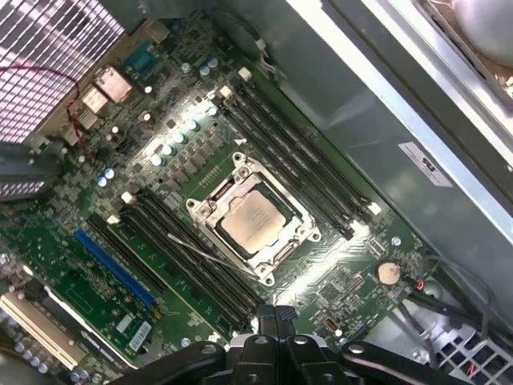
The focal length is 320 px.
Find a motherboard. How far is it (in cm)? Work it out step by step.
Pixel: (202, 204)
Edge pixels: (37, 367), (314, 127)
Apparent span = √((314 - 37)² + (367 - 127)²) = 367 px
Physical span ≈ 32.4 cm
Depth = focal length × physical span / apparent span = 320 × 32.4 / 367 = 28.3 cm
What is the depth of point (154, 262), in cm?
27.3
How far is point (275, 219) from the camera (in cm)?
26.6
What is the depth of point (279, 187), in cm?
27.1
